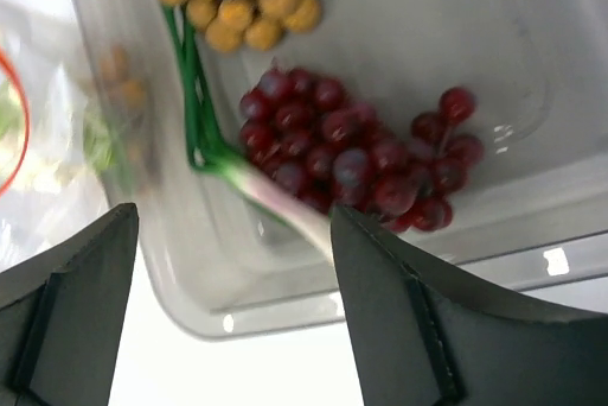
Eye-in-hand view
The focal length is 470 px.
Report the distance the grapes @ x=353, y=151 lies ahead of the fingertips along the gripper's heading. 78 mm
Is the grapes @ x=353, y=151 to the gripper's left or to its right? right
